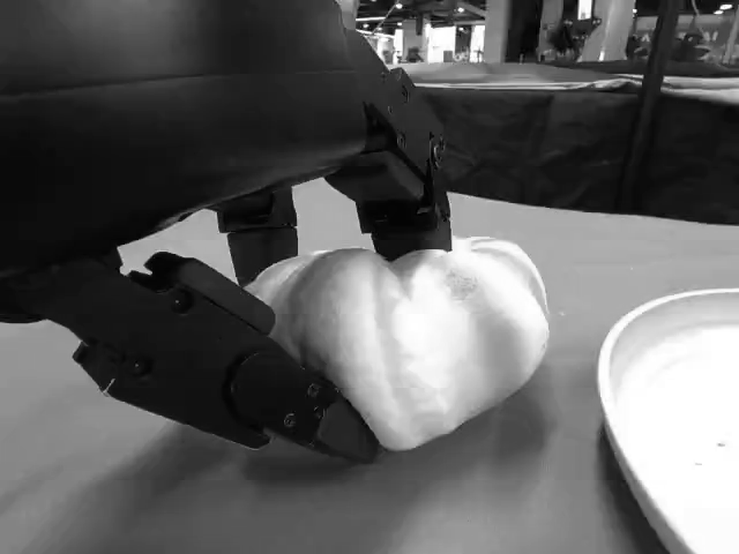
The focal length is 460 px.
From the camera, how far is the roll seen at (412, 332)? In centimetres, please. About 11.1 centimeters
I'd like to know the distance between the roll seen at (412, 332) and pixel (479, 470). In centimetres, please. About 5.3 centimeters
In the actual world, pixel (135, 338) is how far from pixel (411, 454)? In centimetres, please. About 9.2 centimeters
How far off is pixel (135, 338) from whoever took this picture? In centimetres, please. About 7.6 centimeters
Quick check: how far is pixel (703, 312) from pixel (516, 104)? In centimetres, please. About 60.0 centimeters
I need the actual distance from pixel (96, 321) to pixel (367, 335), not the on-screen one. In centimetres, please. About 5.6 centimeters
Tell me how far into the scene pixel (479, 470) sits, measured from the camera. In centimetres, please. About 13.3 centimeters
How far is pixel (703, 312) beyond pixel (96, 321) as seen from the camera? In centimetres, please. About 10.7 centimeters
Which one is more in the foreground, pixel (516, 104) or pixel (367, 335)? Pixel (367, 335)
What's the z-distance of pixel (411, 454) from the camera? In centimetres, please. About 13.9 centimeters
